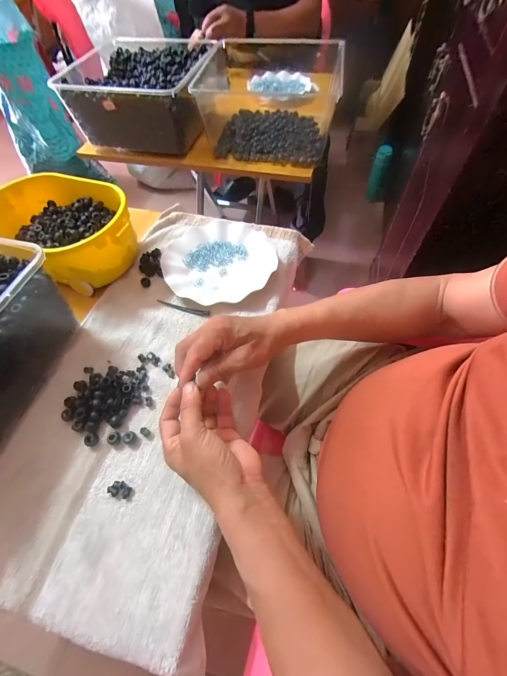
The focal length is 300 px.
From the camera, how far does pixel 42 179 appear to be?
0.499 m

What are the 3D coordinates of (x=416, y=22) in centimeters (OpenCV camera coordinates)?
(65.2, -126.2, 119.2)

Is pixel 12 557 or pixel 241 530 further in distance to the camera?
pixel 12 557

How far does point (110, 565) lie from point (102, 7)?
61.21 inches

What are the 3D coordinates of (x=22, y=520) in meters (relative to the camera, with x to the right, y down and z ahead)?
(-0.262, 0.207, 0.339)

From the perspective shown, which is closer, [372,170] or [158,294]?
[158,294]

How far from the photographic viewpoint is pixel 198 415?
29.5cm

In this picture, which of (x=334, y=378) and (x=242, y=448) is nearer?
(x=242, y=448)

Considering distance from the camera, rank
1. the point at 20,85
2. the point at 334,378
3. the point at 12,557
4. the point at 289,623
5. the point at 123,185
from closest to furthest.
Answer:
the point at 289,623, the point at 12,557, the point at 334,378, the point at 20,85, the point at 123,185

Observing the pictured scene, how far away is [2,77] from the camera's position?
1.030 meters

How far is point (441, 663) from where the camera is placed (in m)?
0.209

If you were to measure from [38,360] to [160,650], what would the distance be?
339 millimetres

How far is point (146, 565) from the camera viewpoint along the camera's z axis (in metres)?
0.302

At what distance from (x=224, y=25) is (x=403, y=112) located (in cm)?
68.8

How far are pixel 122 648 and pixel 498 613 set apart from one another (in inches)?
11.97

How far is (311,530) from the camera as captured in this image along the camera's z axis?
1.202 feet

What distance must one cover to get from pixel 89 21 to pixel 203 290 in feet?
4.251

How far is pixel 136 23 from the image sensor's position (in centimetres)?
109.6

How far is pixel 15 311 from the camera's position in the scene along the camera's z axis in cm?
34.1

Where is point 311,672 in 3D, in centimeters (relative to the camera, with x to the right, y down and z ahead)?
(4.3, 24.3, 21.7)

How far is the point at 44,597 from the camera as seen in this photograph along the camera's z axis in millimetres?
287

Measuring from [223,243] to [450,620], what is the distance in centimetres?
51.7

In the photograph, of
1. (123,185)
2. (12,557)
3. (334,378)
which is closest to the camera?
(12,557)
